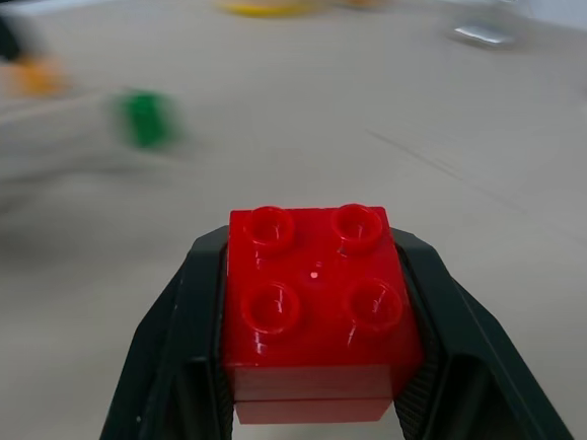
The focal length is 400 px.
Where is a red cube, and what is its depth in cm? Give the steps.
Position in the image: (322, 344)
Endpoints: (224, 317), (411, 310)
Size in the image = sqrt((411 - 224)^2 + (317 - 310)^2) = 187 px
True size ≈ 3.0 cm
Distance from the camera = focal length * true size / size in the image = 400 * 3.0 / 187 = 6.4 cm
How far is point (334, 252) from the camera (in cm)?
7.1
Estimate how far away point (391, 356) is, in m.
0.061
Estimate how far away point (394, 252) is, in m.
0.071
